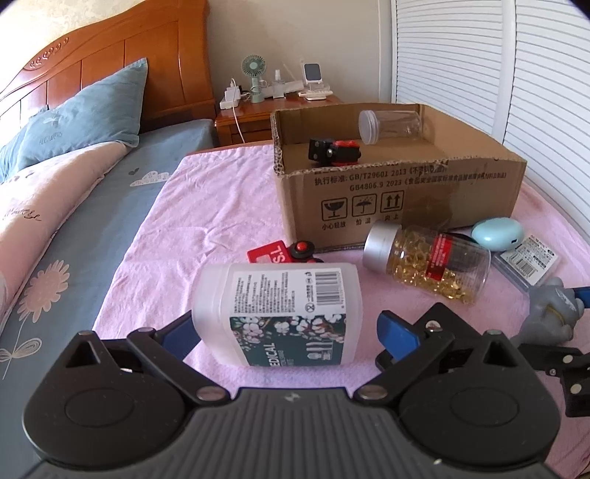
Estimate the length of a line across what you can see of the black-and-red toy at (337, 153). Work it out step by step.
True size ≈ 6.4 cm
Edge pixels: (308, 152), (361, 154)
Size in pixels = sqrt((361 - 308)^2 + (154 - 152)^2) = 53 px
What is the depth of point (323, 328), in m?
0.121
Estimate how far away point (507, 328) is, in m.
0.152
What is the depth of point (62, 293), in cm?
32.1
